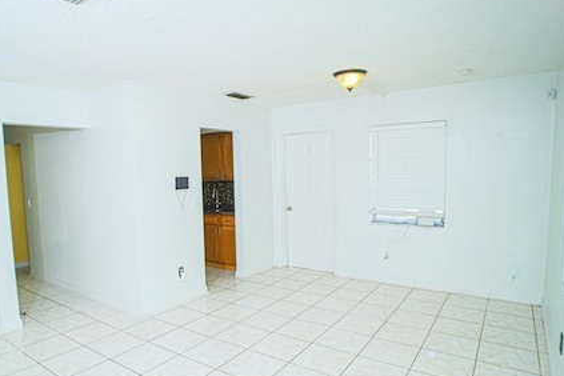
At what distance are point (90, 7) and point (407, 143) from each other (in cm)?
390

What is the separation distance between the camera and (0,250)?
3320 millimetres

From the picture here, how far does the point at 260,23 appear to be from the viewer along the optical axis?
7.95ft

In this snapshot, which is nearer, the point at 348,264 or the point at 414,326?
the point at 414,326

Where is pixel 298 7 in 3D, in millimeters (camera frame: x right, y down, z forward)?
(72, -1013, 2243)

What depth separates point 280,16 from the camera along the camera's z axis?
2.35 m

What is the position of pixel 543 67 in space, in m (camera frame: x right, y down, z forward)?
(2.42, -1.12, 4.05)

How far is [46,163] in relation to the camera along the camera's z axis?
15.1ft

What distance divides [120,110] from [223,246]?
8.90 feet

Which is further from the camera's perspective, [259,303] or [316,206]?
[316,206]

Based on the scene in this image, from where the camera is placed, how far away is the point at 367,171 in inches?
202

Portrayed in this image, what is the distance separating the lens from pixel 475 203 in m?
4.60

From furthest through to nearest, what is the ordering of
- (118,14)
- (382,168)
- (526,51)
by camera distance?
(382,168) > (526,51) > (118,14)

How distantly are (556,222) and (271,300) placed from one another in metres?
2.74

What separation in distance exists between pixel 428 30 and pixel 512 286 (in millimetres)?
3111

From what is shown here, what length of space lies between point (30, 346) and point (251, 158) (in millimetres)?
3471

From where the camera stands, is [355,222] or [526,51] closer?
[526,51]

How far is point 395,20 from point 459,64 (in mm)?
1474

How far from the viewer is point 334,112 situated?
5.34 m

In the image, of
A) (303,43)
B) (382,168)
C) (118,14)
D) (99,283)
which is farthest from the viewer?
(382,168)

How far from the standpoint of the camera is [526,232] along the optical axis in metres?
4.39

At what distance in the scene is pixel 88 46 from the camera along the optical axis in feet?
8.41

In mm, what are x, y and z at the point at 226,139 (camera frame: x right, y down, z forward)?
(-862, -713, 5632)
